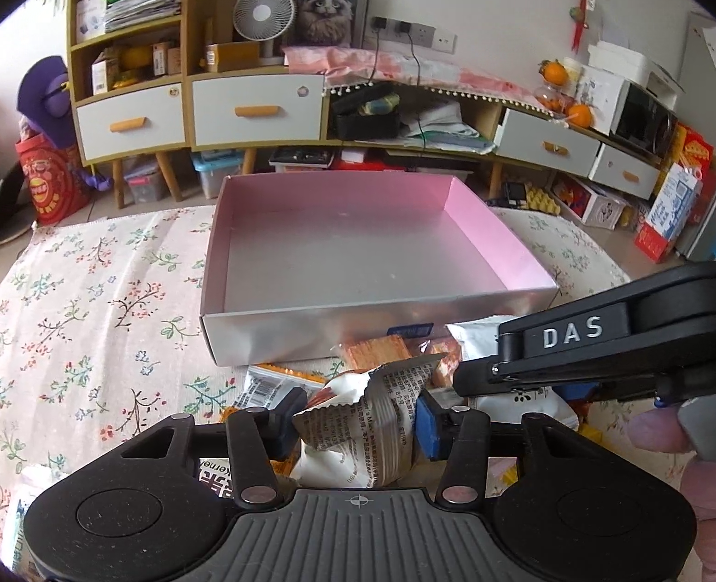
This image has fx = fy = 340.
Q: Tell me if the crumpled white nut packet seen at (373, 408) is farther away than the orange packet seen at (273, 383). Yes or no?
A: No.
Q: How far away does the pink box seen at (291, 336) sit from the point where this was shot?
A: 0.198 m.
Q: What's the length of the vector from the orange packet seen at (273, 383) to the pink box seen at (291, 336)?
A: 0.030 m.
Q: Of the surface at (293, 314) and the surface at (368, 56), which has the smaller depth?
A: The surface at (293, 314).
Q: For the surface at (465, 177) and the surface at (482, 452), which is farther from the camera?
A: The surface at (465, 177).
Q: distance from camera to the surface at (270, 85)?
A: 0.785 m.
